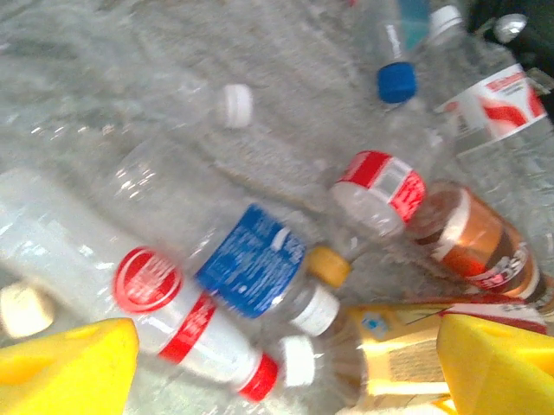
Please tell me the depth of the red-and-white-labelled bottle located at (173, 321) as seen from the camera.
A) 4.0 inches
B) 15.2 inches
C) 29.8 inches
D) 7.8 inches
D
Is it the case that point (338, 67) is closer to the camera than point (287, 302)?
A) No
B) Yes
A
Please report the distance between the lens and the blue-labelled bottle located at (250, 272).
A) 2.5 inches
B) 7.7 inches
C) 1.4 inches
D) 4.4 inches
B
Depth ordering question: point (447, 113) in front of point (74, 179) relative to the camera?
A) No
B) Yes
A
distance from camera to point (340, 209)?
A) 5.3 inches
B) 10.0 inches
B
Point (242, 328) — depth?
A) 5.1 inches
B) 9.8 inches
B
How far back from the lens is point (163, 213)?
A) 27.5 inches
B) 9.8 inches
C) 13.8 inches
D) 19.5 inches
B
